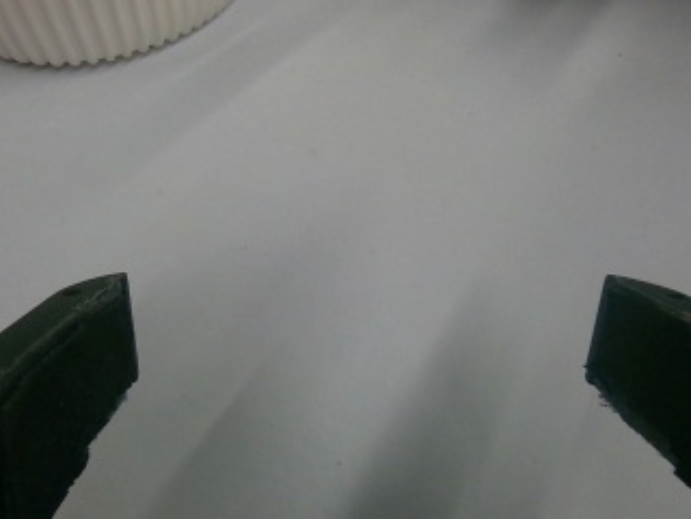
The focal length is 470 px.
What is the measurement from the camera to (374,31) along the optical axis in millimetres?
232

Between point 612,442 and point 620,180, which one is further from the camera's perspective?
point 620,180

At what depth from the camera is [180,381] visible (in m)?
0.128

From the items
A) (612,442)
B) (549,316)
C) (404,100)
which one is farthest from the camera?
(404,100)

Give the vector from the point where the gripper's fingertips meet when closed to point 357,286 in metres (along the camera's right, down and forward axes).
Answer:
(0.000, 0.001, 0.038)

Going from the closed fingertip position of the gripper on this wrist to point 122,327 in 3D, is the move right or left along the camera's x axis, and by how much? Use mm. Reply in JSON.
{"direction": "left", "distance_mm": 41}

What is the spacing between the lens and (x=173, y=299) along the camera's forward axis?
14.2 centimetres

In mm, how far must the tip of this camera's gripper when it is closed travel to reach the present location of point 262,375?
41

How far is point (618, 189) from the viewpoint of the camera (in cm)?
19.0

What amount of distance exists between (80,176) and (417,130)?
131 millimetres

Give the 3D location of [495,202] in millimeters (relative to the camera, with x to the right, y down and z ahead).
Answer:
(56, -21, 179)

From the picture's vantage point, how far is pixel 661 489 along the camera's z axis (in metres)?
0.129

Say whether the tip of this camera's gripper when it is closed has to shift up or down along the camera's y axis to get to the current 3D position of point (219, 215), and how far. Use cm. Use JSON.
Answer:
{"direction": "up", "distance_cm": 2.3}

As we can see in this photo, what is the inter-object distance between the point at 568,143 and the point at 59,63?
21.6 centimetres

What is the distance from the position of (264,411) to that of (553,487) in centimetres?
7.9

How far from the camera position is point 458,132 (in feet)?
0.649

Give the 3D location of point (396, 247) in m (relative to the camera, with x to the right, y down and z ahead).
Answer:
(0.017, -0.004, 0.162)

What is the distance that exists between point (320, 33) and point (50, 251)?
0.158m

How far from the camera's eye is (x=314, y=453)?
122mm

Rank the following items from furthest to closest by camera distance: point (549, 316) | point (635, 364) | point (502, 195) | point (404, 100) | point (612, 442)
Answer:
1. point (404, 100)
2. point (502, 195)
3. point (549, 316)
4. point (612, 442)
5. point (635, 364)

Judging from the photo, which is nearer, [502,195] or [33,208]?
[33,208]

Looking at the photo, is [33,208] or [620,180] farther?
[620,180]

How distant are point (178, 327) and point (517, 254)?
115 mm

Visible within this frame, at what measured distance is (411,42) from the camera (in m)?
0.230

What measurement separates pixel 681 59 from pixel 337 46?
17.6 centimetres

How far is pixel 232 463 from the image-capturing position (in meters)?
0.118

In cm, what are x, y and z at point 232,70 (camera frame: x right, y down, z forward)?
(-5.0, -8.4, 20.4)
